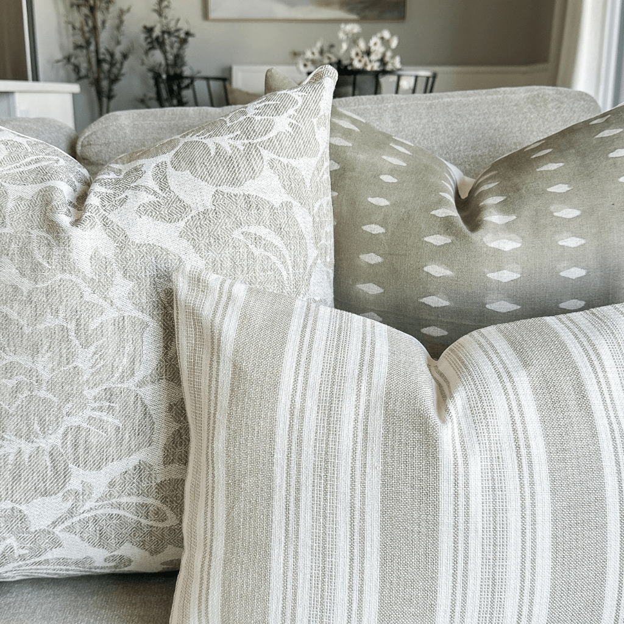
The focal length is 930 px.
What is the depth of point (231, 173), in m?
1.070
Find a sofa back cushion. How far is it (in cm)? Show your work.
Pixel: (398, 116)
Opposite edges: (80, 134), (597, 112)
Span in the image = √((597 - 80)² + (134 - 112)²) = 517 px
Actual span ≈ 73.0 cm
Distance = focal length · actual span / span in the image = 930 · 73.0 / 517 = 131.3 cm
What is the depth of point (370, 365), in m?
1.019
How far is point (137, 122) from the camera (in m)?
1.300
